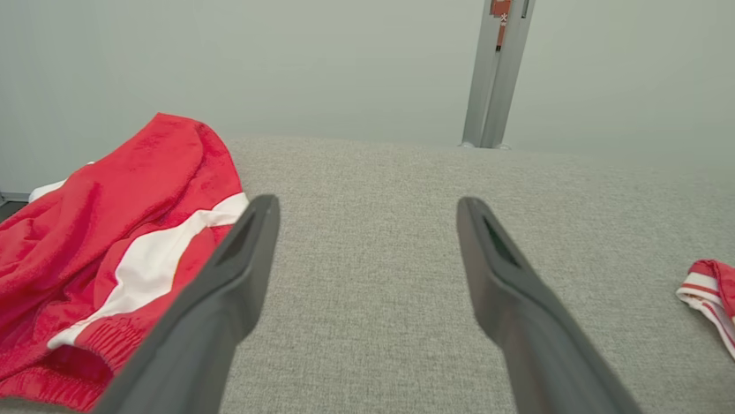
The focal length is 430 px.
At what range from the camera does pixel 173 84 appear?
2.481 feet

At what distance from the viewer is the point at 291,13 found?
0.693 m

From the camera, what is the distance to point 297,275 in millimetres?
286

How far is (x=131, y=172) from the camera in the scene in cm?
33.5

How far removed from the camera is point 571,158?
46.4 centimetres

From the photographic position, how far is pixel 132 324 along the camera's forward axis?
8.07 inches

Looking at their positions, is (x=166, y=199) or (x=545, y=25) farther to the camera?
(x=545, y=25)

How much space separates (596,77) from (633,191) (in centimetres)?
42.2

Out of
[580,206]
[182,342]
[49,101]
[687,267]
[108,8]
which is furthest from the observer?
[49,101]

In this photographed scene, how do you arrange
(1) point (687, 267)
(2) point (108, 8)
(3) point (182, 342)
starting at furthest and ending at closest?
(2) point (108, 8), (1) point (687, 267), (3) point (182, 342)

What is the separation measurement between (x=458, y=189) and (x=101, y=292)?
0.926 ft

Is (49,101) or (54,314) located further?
(49,101)

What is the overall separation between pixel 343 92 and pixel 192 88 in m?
0.275

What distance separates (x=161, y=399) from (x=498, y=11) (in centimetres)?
75.6

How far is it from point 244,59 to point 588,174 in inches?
22.64

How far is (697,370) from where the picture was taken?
0.786 ft

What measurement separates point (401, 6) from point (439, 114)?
0.654 ft

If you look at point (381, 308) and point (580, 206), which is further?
point (580, 206)

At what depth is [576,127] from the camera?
0.790 meters

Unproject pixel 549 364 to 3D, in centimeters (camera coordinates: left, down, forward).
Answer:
(-2.8, 2.4, 6.7)

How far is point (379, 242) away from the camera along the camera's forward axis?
1.040 feet

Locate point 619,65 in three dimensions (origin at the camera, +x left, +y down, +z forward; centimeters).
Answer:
(-43.1, -24.2, 72.8)

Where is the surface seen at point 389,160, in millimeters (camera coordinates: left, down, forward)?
(-22, -48, 433)
